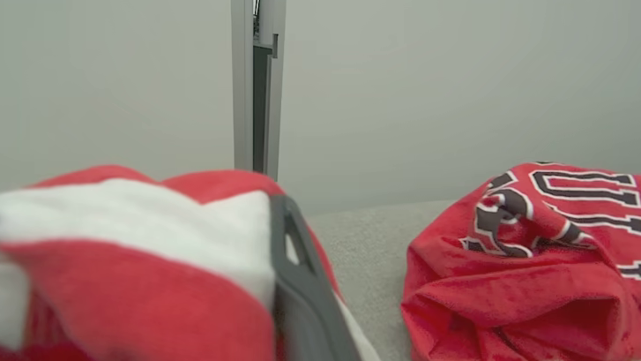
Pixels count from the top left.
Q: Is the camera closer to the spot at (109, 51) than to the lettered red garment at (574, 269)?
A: No.
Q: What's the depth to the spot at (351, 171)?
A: 0.762 m.
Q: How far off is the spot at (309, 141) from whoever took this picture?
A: 0.706 m.
